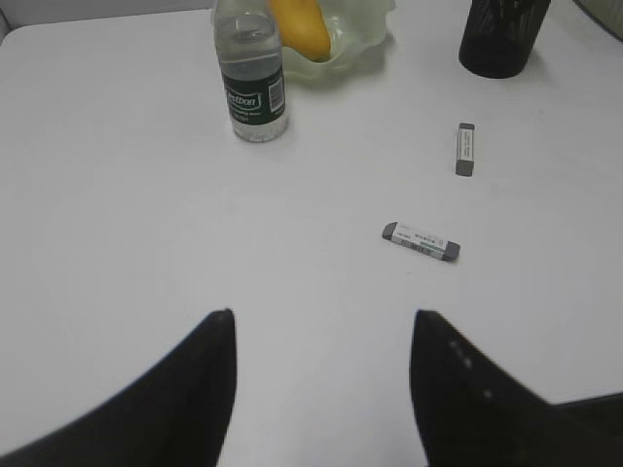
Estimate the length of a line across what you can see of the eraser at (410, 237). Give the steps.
Real size: about 6.4 cm
Edge pixels: (385, 228), (458, 255)
Apparent size = sqrt((458 - 385)^2 + (255 - 228)^2) = 78 px
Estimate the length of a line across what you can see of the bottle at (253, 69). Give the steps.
Real size: about 5.4 cm
Edge pixels: (222, 72), (281, 67)
Apparent size = sqrt((281 - 222)^2 + (72 - 67)^2) = 59 px
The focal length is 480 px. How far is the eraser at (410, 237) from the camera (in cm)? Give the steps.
Distance from the camera = focal length * real size / apparent size = 480 * 6.4 / 78 = 39.4 cm
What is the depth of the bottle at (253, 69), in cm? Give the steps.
Distance from the camera = focal length * real size / apparent size = 480 * 5.4 / 59 = 43.9 cm
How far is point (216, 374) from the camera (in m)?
0.100
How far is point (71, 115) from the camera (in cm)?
52.3
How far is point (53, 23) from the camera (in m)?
0.648
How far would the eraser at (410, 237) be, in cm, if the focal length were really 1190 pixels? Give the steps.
Distance from the camera = focal length * real size / apparent size = 1190 * 6.4 / 78 = 97.6 cm
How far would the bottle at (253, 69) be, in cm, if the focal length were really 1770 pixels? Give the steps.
Distance from the camera = focal length * real size / apparent size = 1770 * 5.4 / 59 = 162.0 cm
